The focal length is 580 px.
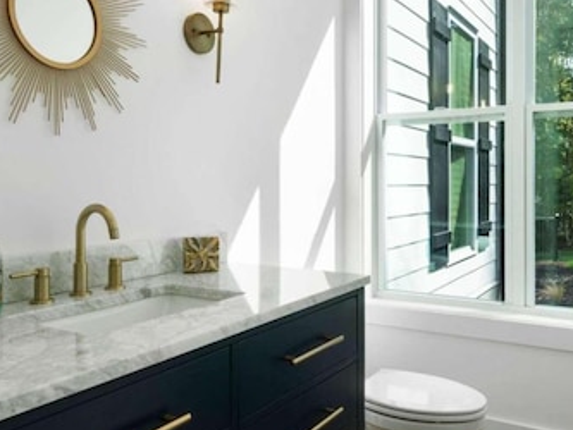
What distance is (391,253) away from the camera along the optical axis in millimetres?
3017

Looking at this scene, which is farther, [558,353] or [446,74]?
[446,74]

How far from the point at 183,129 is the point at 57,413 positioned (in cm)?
126

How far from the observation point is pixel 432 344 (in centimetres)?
269

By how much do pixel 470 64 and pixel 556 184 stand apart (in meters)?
0.72

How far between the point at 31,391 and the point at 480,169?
7.68ft

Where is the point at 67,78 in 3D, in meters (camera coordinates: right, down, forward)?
(-0.62, -0.39, 1.65)

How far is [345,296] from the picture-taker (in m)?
1.71

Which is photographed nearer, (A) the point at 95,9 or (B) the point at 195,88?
(A) the point at 95,9

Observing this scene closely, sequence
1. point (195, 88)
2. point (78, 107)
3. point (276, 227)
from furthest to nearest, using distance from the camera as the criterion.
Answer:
1. point (276, 227)
2. point (195, 88)
3. point (78, 107)

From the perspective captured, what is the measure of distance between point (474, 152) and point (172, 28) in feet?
5.12

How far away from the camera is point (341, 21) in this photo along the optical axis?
9.59 ft

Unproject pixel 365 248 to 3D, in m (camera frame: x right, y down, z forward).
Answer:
(0.41, 0.17, 2.96)

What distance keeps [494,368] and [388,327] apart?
522 mm

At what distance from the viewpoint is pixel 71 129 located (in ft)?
5.51

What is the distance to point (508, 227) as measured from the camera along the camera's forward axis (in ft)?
8.66

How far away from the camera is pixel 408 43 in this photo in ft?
9.63

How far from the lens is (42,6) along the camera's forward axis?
1.58 m

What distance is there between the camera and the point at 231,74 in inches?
87.6

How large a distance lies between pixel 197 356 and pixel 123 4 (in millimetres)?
1177

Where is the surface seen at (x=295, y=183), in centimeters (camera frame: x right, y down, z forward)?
(4, -15, 259)

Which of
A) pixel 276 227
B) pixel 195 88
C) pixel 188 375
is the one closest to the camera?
pixel 188 375
